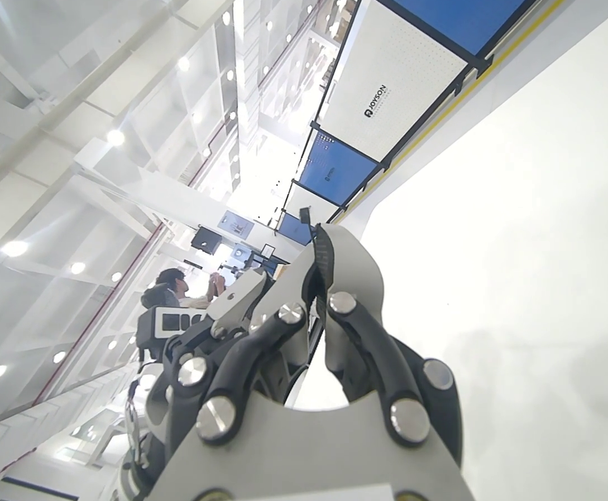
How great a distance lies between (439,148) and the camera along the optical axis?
1.97 metres

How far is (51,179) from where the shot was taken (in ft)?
14.78

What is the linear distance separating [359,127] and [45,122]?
5.29m

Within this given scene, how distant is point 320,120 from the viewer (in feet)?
9.69

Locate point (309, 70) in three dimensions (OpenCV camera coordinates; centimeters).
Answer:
(23.5, -547.9, 748.3)

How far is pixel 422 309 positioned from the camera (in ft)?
1.01

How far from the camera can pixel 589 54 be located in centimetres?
22.6

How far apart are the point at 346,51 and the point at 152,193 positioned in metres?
4.54

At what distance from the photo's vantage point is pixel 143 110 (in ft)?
17.82

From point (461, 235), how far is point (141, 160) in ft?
23.30

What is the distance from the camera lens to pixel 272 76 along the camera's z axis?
24.158 feet

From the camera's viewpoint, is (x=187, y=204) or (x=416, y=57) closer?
(x=416, y=57)

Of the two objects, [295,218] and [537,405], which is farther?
[295,218]

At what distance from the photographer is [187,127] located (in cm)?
669.3

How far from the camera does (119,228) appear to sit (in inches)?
258.72

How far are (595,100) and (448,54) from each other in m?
2.37

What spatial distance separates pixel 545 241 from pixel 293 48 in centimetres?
935.9

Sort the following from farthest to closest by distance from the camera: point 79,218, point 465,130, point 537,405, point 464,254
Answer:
point 79,218, point 465,130, point 464,254, point 537,405

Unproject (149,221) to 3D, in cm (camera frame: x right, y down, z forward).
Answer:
(-405.8, -81.8, 703.1)

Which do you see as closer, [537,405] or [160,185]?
[537,405]

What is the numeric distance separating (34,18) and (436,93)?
5.98 meters

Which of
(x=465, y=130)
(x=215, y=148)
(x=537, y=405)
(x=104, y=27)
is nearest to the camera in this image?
(x=537, y=405)

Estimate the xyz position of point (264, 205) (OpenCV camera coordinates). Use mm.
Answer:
(-1044, -1363, 7436)
